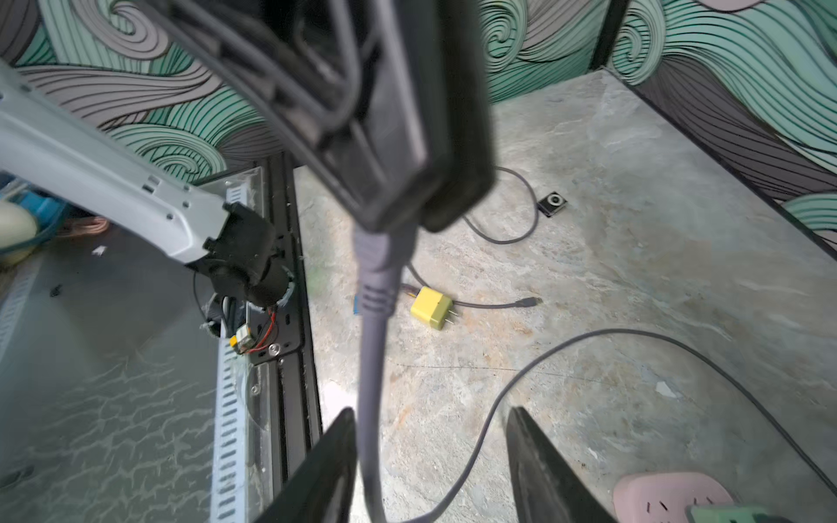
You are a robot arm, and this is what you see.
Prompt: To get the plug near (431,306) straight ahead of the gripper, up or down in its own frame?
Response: down

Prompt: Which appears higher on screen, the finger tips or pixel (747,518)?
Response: the finger tips

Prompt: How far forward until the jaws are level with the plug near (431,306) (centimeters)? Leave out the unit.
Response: 26.7

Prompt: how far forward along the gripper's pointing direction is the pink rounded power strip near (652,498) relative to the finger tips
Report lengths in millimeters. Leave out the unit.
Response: 93

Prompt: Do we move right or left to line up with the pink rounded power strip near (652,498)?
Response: right

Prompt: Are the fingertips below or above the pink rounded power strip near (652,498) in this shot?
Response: above

